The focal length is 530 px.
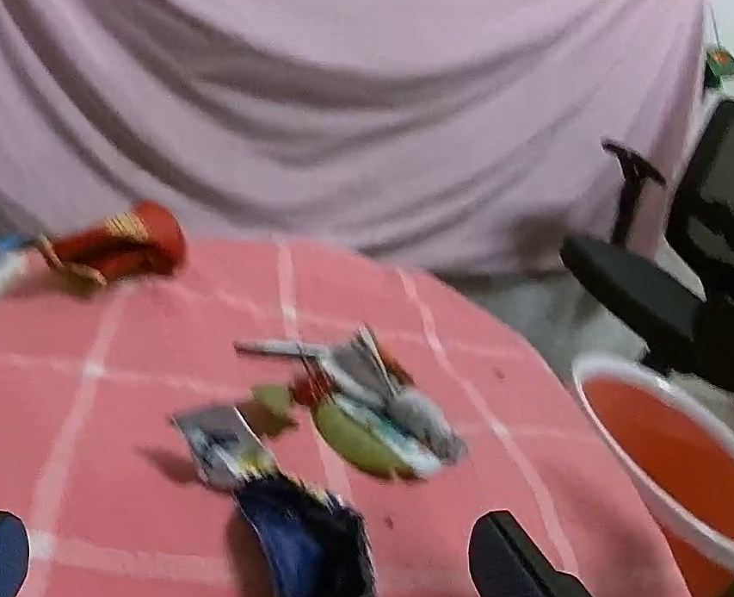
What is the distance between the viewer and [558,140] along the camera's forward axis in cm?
117.0

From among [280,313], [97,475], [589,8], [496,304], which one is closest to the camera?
[97,475]

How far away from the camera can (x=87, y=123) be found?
2.782 ft

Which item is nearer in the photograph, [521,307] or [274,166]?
[274,166]

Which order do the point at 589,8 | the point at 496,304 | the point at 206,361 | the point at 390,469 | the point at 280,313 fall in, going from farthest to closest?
the point at 496,304 → the point at 589,8 → the point at 280,313 → the point at 206,361 → the point at 390,469

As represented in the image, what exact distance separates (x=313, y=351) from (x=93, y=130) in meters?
0.813

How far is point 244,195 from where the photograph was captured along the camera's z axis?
101.1 cm

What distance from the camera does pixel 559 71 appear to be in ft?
3.625

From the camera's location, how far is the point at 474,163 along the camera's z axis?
1.139 metres

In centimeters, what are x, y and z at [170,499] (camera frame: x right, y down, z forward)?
(-6.4, 6.7, 15.9)

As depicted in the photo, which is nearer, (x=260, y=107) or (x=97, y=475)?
(x=97, y=475)

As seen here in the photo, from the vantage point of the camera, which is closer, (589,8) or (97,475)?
(97,475)

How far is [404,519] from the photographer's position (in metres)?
0.187

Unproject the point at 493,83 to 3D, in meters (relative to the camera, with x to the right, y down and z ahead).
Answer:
(0.297, -0.473, 1.084)

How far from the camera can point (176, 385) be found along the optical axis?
0.218m

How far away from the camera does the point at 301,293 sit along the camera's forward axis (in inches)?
13.82

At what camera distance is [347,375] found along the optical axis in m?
0.258

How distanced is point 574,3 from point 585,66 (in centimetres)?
15.4

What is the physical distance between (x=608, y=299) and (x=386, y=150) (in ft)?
1.734

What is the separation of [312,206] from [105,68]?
19.42 inches

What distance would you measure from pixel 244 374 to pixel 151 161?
81.4 centimetres

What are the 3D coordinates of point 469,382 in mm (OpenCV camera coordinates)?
(65, 50, 323)

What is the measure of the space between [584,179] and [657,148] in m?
0.307
